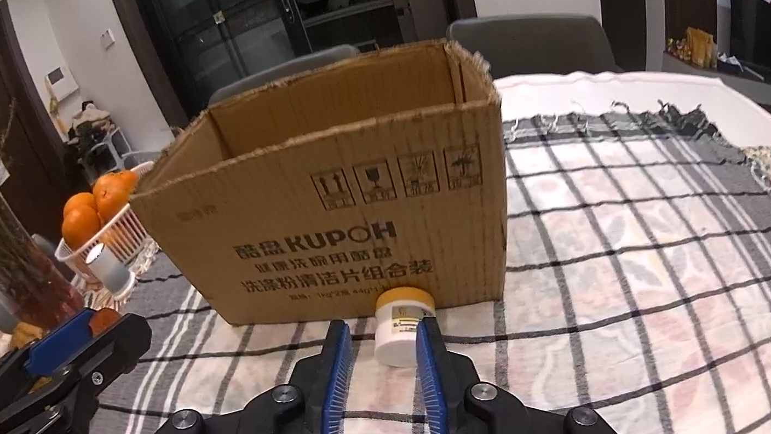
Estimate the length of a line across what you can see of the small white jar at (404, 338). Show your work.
Physical size ≈ 5.4 cm
Endpoints: (404, 367), (405, 286)
Apparent size = √((405 - 404)² + (367 - 286)²) = 81 px
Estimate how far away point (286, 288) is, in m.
0.227
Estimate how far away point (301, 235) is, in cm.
18.9
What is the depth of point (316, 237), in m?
0.189
